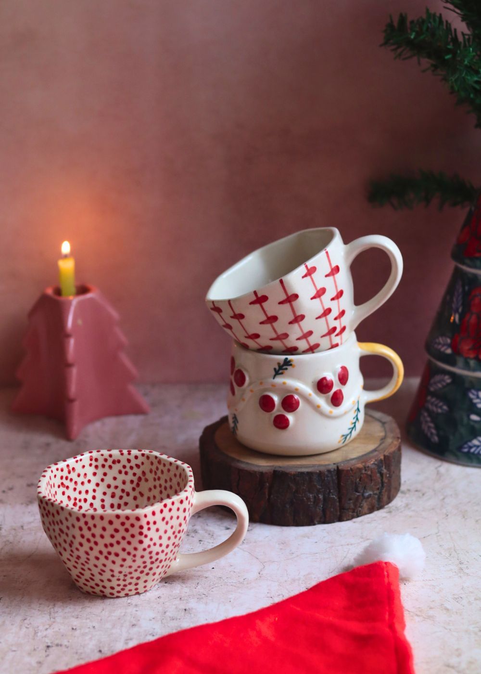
> Order the wooden tree slice and the pink ceramic christmas tree candle holder by distance to the camera: which is closest?
the wooden tree slice
> What's the overall length of the mug with red stripe pattern near (298, 293) in centimeters? Roughly is fine.
13 centimetres
> How long would a straight line from the white pom pom near (395, 553) to the mug with red stripe pattern near (298, 293) be in centimeters? Roughly is fine.
18 centimetres
> Give me the width of the pink ceramic christmas tree candle holder, please. Measure in centimeters. Roughly is fine.
11 centimetres
> How long is the ceramic mug near (126, 518) in reality in centimeters? Roughly is fine.
13 centimetres
